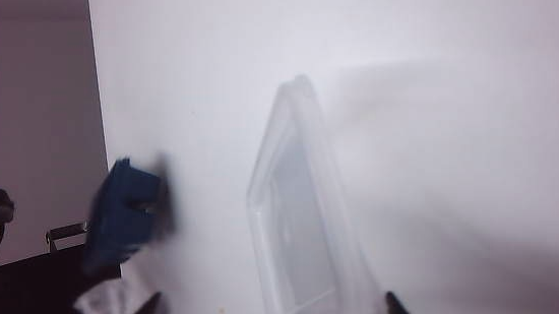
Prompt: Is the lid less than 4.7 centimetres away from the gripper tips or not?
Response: no

